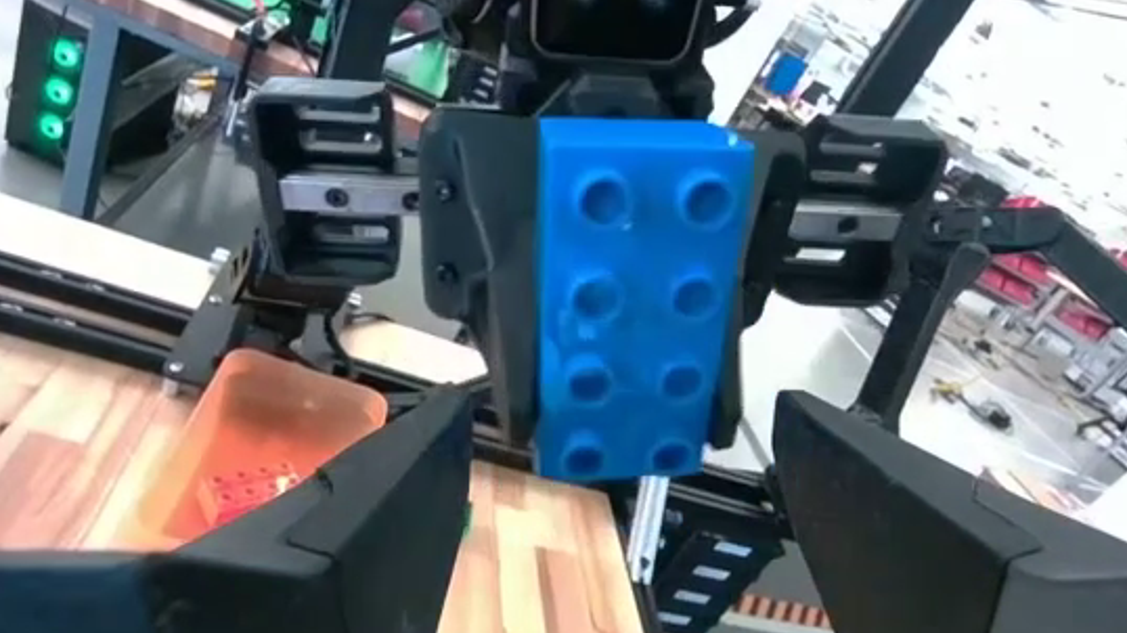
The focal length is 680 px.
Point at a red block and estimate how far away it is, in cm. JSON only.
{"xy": [237, 491], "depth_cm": 46.9}
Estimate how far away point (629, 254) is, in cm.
11.6
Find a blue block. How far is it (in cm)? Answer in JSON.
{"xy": [646, 181], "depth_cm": 11.1}
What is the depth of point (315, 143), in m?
0.197
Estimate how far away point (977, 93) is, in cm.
476.8
